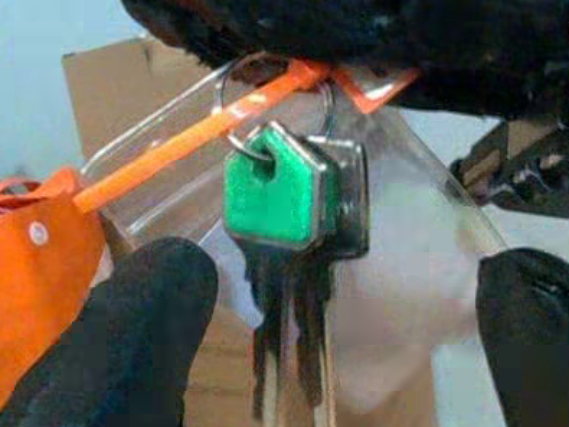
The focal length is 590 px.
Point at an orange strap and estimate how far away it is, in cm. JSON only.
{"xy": [306, 74], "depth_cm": 9.4}
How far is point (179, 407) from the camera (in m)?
0.083
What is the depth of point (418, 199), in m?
0.128
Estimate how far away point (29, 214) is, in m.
0.290
